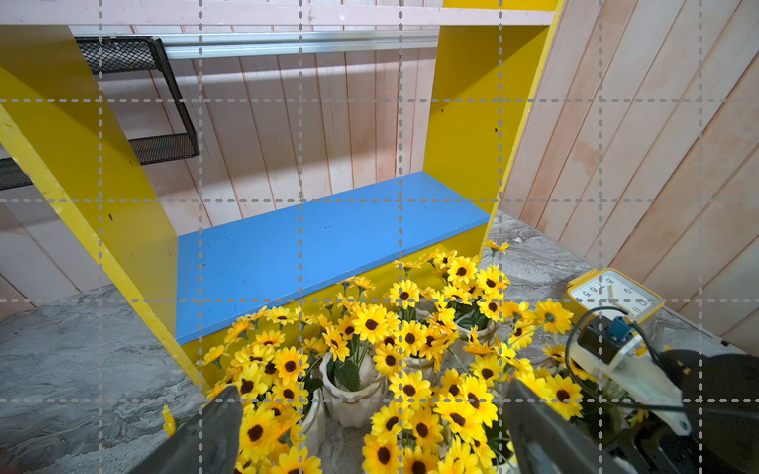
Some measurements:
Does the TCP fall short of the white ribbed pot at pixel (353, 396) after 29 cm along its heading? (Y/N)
N
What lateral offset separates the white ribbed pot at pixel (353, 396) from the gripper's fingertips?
2 cm to the left
